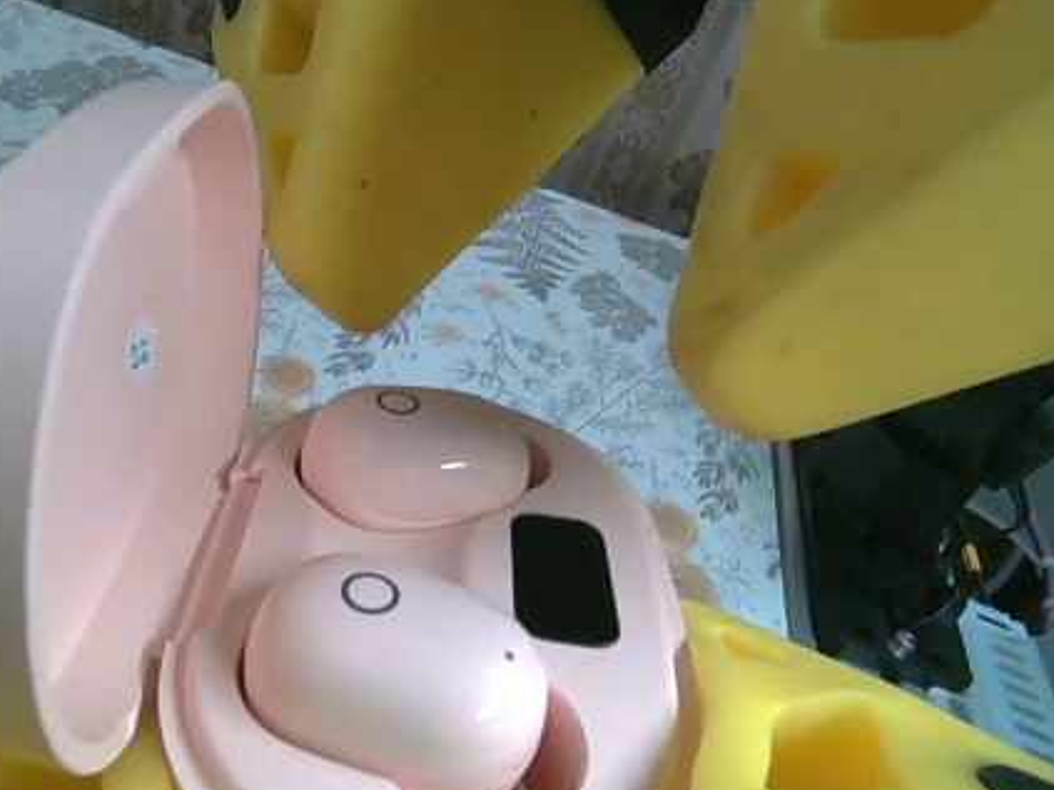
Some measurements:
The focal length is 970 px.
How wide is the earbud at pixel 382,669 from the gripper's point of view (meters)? 0.014 m
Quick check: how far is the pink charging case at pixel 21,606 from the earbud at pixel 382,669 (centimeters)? 2.4 cm
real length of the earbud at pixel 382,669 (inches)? 0.8 in
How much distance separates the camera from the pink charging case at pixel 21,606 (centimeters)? 4.8 cm
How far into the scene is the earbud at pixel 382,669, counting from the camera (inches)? 2.4 in
